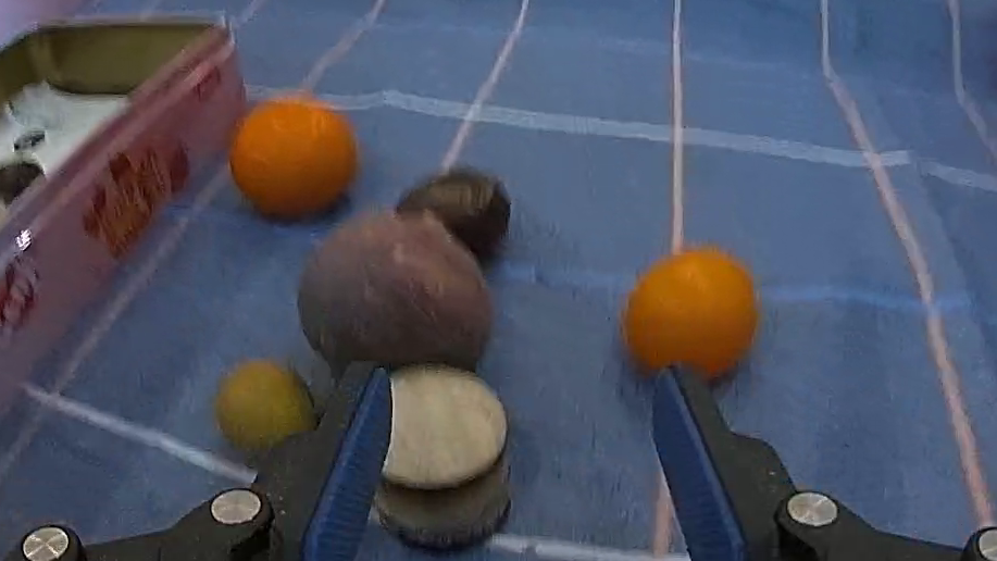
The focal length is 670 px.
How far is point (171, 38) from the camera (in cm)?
27.5
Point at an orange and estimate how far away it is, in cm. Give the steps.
Pixel: (694, 302)
Edge pixels: (626, 303), (758, 317)
Size in the image = sqrt((758 - 626)^2 + (317 - 303)^2) = 133 px
Real size ≈ 3.5 cm
Distance = focal length * real size / size in the image = 670 * 3.5 / 133 = 17.6 cm
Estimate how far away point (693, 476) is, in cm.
8.8
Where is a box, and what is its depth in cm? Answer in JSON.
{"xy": [126, 111], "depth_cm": 20.4}
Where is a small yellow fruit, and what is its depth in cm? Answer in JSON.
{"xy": [265, 406], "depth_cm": 14.5}
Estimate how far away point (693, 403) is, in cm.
10.0
